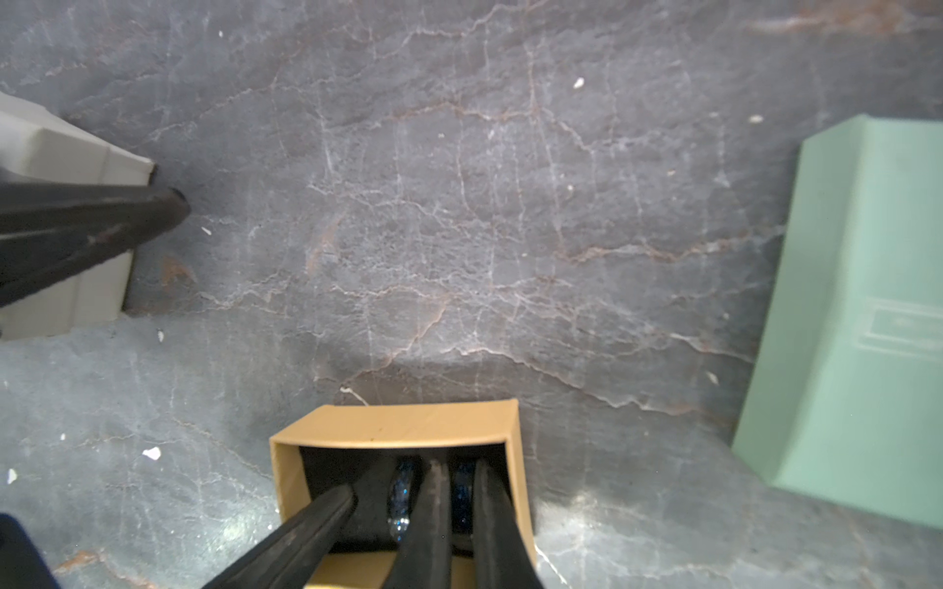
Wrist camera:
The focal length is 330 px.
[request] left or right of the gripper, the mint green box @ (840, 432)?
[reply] right
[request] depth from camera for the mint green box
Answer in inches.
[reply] 2.9 in
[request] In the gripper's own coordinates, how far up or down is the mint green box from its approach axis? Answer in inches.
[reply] up 1.1 in
